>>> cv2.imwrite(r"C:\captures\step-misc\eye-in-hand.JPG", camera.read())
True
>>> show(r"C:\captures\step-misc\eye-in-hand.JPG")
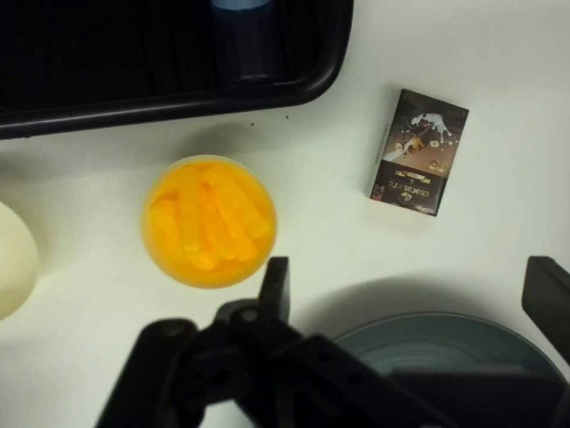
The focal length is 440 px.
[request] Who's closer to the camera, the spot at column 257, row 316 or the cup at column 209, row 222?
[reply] spot at column 257, row 316
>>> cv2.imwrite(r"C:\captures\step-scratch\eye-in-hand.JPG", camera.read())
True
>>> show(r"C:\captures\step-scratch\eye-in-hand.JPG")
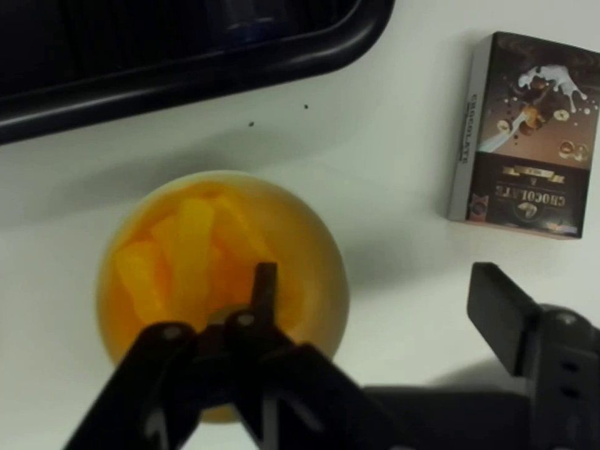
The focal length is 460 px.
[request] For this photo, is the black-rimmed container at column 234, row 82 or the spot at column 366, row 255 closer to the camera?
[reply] black-rimmed container at column 234, row 82
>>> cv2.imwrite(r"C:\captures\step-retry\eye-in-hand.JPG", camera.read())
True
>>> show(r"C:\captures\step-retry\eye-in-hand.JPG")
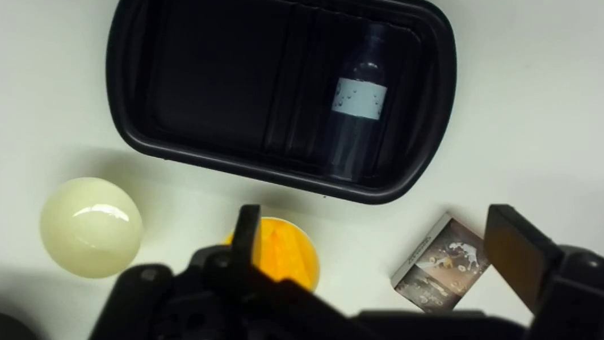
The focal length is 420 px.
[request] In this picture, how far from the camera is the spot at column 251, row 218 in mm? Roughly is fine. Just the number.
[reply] 143
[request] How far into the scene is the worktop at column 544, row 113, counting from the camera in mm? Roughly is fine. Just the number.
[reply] 338
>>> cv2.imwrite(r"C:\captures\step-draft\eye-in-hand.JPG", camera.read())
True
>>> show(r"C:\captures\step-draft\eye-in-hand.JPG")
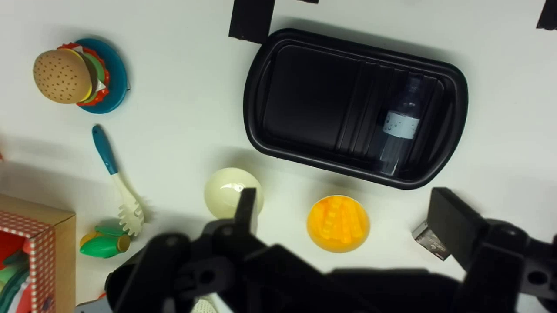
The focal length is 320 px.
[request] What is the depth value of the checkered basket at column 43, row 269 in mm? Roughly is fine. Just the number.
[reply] 467
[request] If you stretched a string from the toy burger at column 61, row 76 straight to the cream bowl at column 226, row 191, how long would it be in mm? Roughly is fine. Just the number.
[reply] 245
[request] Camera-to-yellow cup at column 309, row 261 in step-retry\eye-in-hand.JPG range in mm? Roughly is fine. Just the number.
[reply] 319
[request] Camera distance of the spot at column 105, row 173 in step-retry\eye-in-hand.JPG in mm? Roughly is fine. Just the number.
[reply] 351
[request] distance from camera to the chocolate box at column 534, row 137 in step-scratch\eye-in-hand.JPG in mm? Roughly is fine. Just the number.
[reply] 188
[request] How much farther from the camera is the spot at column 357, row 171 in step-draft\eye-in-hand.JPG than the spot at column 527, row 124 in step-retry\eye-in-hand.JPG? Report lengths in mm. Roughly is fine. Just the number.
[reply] 56
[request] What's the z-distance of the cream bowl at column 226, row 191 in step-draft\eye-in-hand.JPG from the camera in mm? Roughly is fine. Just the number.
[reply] 445
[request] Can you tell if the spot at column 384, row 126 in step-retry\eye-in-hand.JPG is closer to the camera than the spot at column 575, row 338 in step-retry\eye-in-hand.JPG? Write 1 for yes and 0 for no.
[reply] 0
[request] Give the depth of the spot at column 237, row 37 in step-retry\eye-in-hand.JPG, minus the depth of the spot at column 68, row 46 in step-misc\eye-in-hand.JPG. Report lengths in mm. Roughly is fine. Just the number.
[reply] 46
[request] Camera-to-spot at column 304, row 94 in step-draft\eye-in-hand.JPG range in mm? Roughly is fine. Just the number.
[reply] 407
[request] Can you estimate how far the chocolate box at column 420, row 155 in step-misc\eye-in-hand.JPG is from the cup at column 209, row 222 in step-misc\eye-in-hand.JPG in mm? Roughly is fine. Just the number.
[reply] 145
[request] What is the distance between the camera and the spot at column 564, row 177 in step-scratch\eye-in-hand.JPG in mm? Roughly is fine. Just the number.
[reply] 189
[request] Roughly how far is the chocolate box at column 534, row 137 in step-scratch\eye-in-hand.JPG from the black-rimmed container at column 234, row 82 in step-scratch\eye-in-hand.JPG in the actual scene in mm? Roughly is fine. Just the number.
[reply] 122
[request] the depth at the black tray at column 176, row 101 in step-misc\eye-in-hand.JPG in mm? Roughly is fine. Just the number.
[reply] 258
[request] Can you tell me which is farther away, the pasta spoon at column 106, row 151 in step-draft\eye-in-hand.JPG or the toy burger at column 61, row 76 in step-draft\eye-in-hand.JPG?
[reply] pasta spoon
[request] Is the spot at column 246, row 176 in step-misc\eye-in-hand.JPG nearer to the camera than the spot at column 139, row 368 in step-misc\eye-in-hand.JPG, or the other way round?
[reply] spot at column 139, row 368 in step-misc\eye-in-hand.JPG
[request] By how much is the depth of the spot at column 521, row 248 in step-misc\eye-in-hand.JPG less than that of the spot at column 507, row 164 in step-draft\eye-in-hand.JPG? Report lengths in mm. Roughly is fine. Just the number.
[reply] 77
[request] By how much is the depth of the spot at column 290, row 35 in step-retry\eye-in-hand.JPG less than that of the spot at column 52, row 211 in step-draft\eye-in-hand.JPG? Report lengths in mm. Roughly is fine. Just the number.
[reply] 182
